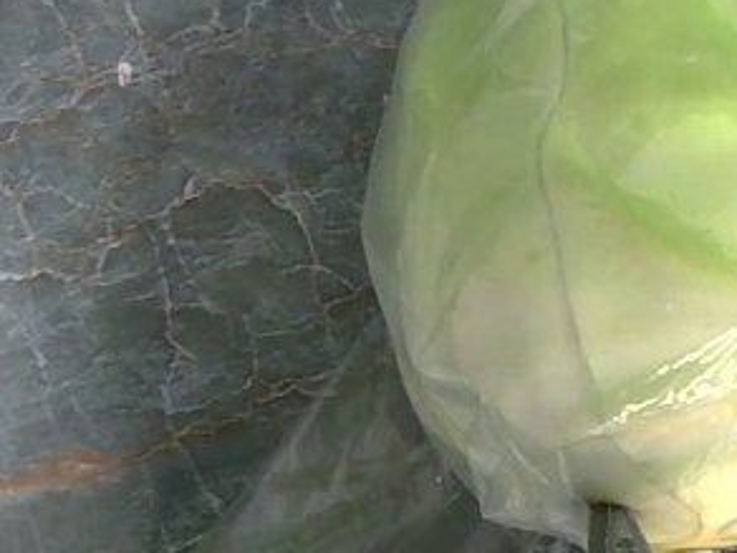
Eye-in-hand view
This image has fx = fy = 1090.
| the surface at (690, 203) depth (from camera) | 12.2 cm |
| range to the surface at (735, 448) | 12.7 cm |
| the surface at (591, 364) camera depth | 12.6 cm |
